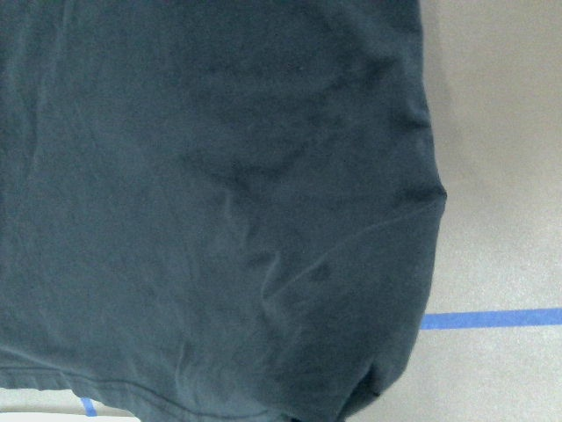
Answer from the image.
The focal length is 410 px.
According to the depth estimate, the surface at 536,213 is 20 centimetres from the camera.
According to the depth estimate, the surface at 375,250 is 21 centimetres from the camera.
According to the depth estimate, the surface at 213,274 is 25 centimetres from the camera.
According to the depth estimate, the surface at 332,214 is 22 centimetres from the camera.
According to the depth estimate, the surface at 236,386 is 25 centimetres from the camera.
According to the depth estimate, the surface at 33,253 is 29 centimetres from the camera.
